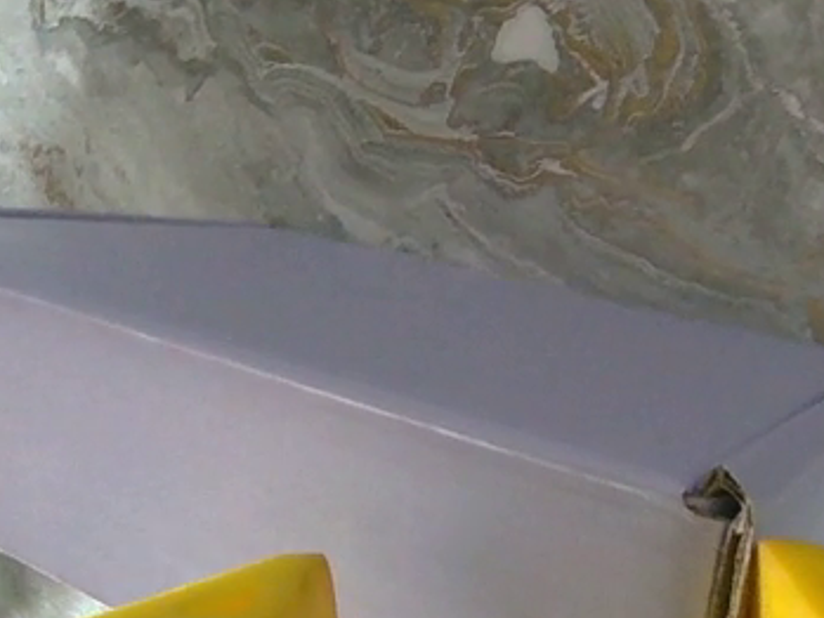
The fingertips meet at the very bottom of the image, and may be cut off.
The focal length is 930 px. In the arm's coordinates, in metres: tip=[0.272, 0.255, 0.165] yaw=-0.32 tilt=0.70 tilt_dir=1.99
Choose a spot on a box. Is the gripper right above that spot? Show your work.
Box: at (537, 477)
Where the gripper would land: (569, 574)
Offset right in the image ~ -0.003 m
Offset up in the image ~ 0.009 m
Image right, in the arm's axes = (cos(yaw), sin(yaw)) = (cos(-0.32), sin(-0.32)) = (0.949, -0.315)
Image up, in the arm's axes = (-sin(yaw), cos(yaw)) = (0.315, 0.949)
Move = offset right * image right + offset up * image up = -0.003 * (0.949, -0.315) + 0.009 * (0.315, 0.949) = (0.000, 0.009) m
New position = tip + move = (0.272, 0.255) + (0.000, 0.009) = (0.272, 0.264) m
Length of the move = sqrt(0.000**2 + 0.009**2) = 0.009 m
Lined up (within 0.02 m)? 0.009 < 0.02, so yes
